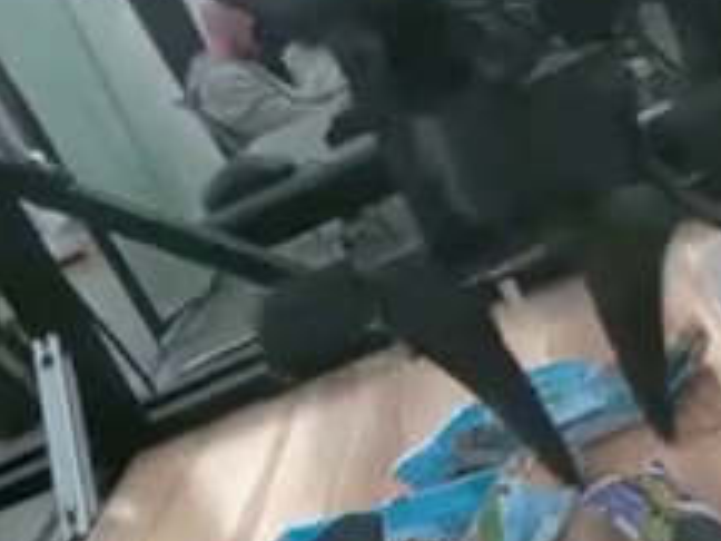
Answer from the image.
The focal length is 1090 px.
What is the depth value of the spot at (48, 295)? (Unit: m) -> 0.77 m
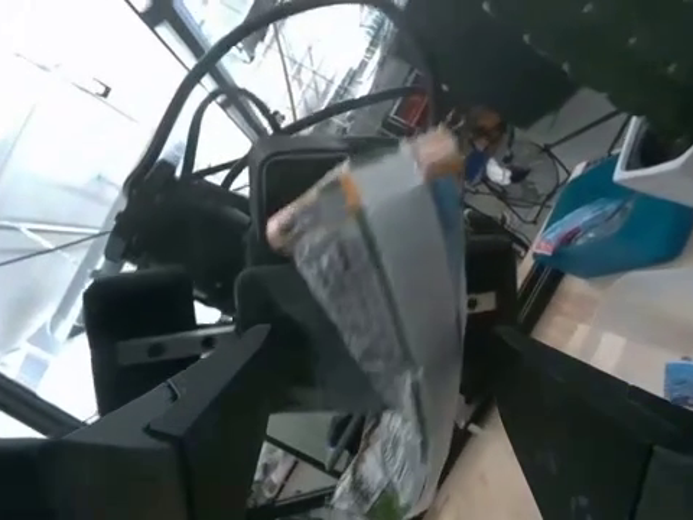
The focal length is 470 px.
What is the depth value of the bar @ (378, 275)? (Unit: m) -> 0.10 m
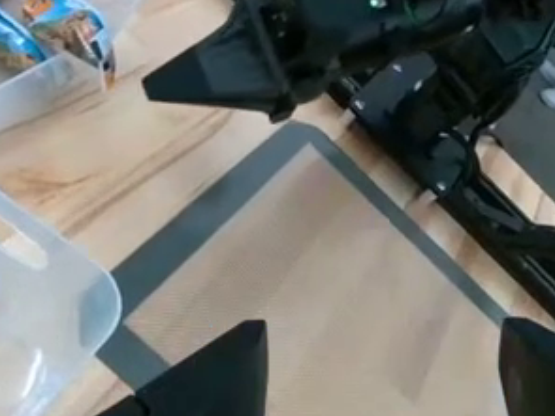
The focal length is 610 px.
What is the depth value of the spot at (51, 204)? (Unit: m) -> 0.37 m
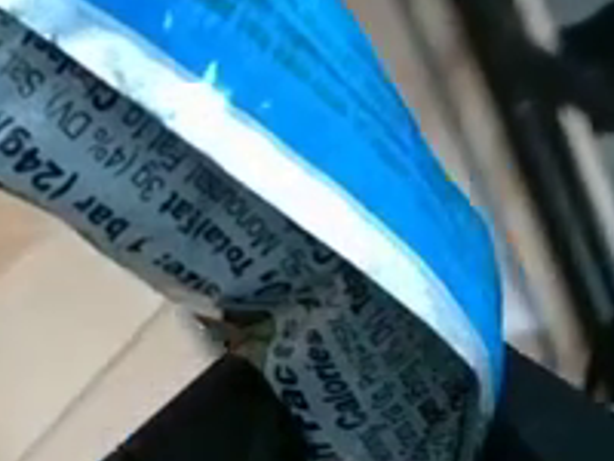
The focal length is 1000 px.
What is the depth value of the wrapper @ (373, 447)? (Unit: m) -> 0.08 m
